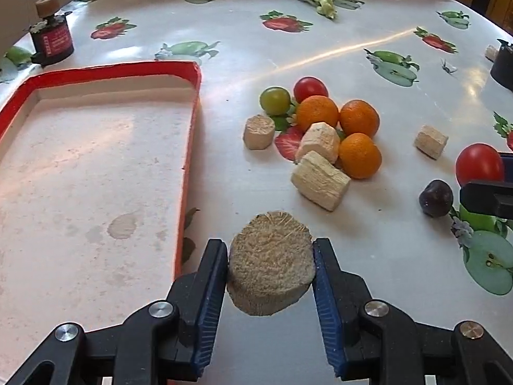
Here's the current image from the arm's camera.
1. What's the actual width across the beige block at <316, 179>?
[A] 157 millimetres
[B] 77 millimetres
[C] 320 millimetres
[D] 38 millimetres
[D] 38 millimetres
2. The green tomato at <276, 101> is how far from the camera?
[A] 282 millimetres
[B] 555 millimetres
[A] 282 millimetres
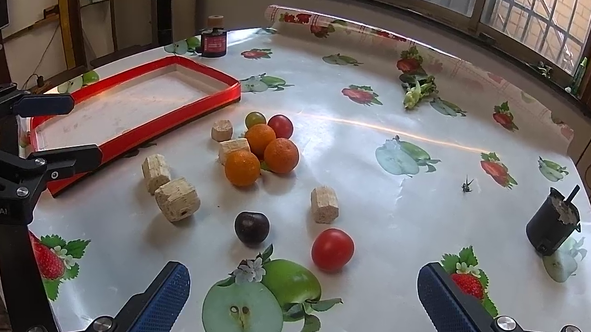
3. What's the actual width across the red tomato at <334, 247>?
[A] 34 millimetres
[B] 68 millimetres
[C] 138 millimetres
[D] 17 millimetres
[A] 34 millimetres
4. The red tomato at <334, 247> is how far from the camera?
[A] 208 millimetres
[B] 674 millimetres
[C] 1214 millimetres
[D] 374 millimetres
[A] 208 millimetres
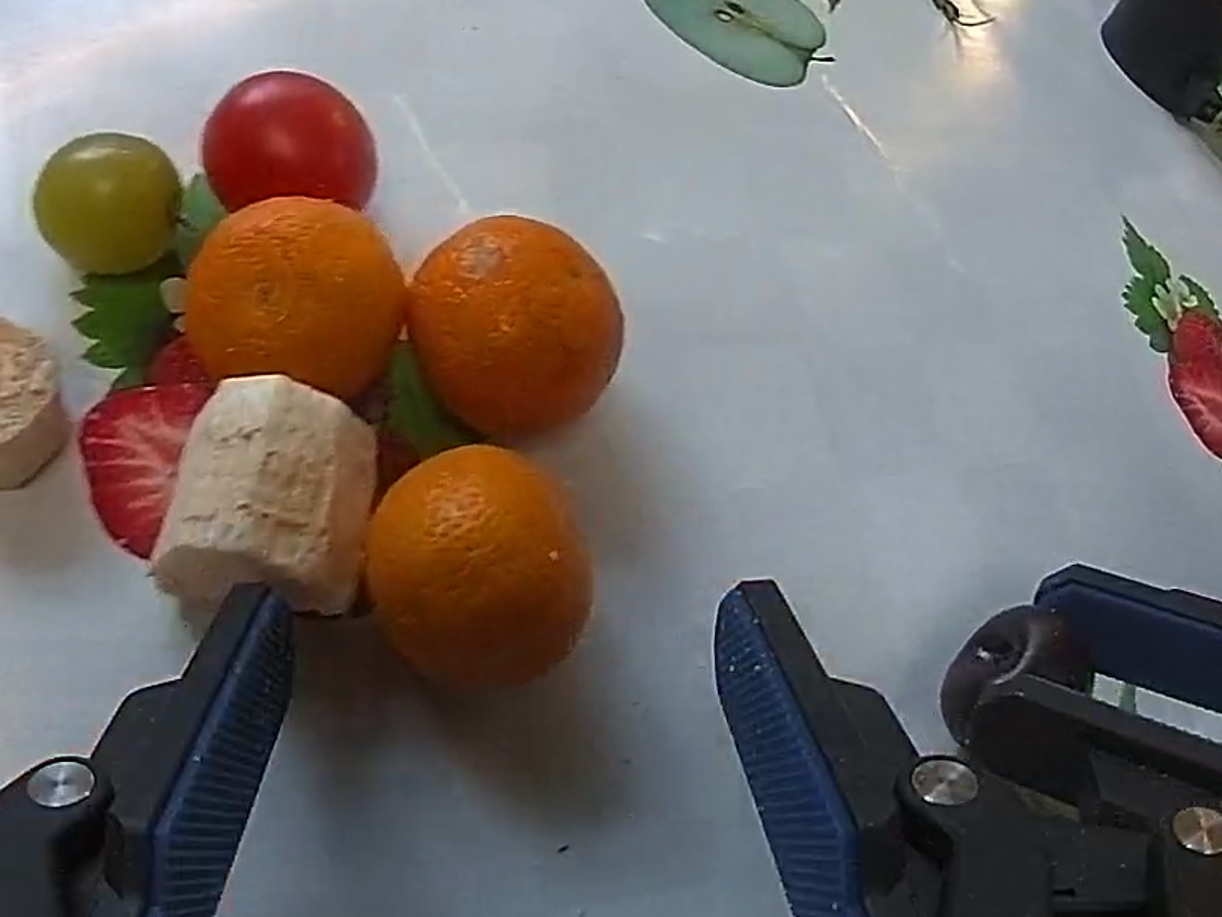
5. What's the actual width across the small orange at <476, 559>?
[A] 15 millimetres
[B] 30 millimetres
[B] 30 millimetres
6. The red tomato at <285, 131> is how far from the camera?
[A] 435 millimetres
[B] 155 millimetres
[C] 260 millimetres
[B] 155 millimetres
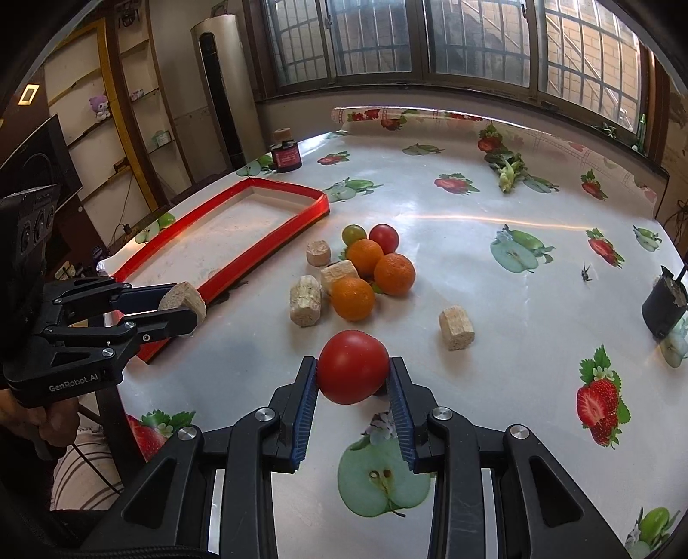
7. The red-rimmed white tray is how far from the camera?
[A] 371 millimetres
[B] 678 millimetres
[A] 371 millimetres
